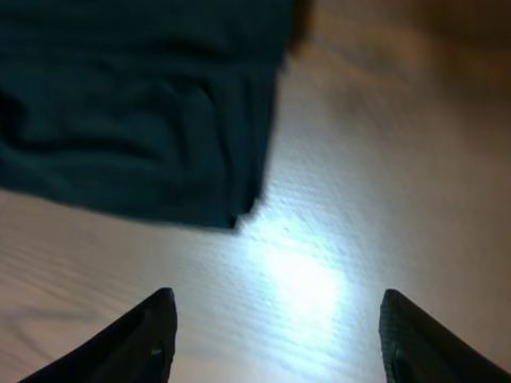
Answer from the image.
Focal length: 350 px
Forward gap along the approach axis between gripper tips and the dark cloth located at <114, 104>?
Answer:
4.6 in
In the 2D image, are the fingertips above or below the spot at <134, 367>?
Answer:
above
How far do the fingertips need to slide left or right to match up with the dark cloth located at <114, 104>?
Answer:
3.5 in left
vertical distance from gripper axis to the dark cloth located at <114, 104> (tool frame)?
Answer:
1.4 in up
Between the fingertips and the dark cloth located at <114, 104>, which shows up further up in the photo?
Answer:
the dark cloth located at <114, 104>
